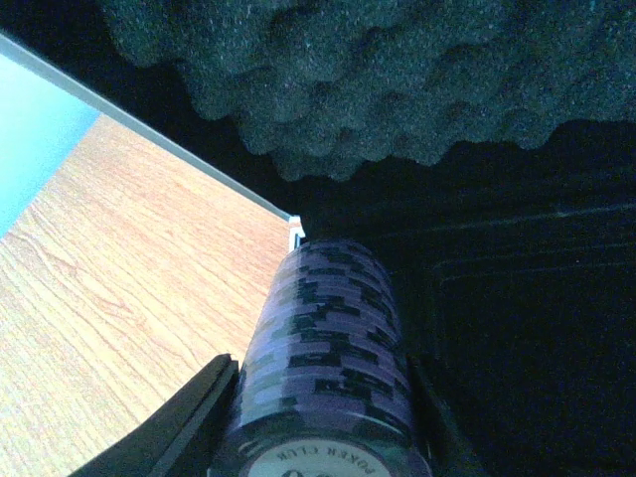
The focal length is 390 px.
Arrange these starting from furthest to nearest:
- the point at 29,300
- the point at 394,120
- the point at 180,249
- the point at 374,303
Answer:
the point at 29,300, the point at 180,249, the point at 394,120, the point at 374,303

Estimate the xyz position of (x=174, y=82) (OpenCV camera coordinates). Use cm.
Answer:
(-3.4, -3.7, 9.1)

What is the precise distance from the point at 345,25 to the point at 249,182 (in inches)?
2.43

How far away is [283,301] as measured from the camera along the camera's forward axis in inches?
3.86

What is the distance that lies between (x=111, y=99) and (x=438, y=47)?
7.1cm

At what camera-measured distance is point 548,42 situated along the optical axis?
0.086 metres

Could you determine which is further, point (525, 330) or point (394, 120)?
point (525, 330)

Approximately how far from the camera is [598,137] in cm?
12.4

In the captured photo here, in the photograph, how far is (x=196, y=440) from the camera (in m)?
0.061

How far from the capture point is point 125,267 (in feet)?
0.797

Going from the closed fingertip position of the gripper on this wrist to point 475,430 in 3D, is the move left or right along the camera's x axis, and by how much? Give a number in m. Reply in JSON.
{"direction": "right", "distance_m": 0.024}

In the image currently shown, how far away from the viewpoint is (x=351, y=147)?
0.136m

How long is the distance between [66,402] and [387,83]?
0.790 ft

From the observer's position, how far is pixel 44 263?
27.3 cm

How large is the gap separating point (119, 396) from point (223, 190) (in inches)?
5.05

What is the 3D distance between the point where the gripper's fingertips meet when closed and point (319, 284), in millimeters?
22

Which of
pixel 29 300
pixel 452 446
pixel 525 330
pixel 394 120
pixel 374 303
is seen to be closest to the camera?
pixel 452 446

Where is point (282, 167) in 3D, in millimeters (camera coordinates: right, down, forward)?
(-13, -25, 141)

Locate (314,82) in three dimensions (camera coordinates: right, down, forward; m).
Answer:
(-0.001, -0.040, 0.100)

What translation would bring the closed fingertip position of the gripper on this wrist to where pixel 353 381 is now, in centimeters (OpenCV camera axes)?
(0.6, -0.7, -2.2)

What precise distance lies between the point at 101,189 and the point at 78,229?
0.033 metres

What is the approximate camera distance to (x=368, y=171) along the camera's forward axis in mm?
150

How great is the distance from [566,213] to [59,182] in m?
0.341

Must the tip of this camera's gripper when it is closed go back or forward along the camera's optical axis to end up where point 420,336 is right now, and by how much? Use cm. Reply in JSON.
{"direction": "forward", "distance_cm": 4.9}

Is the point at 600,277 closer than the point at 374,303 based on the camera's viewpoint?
No

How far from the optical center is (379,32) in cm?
8.4

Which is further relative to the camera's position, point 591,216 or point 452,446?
point 591,216
